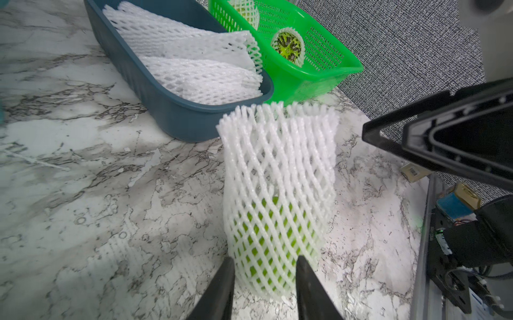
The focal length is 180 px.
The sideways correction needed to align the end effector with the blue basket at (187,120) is 7 cm left.
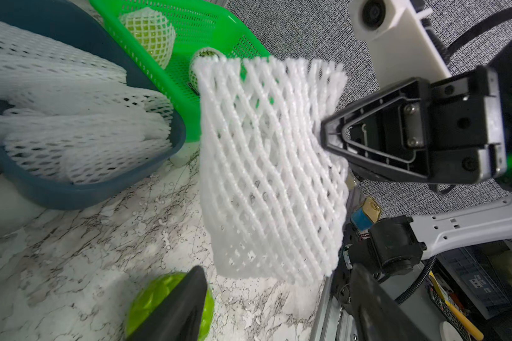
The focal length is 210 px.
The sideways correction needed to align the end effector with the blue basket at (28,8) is 29 cm left.
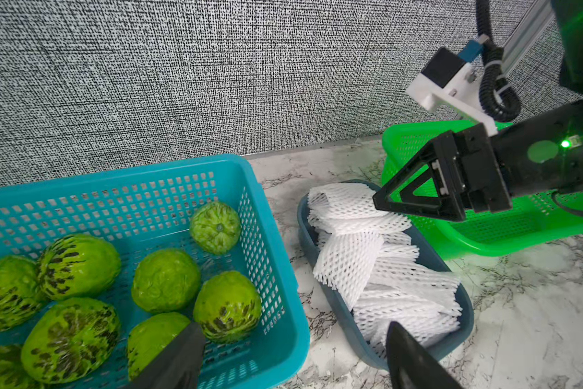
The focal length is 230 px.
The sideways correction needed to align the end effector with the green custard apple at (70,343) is 20 cm left.
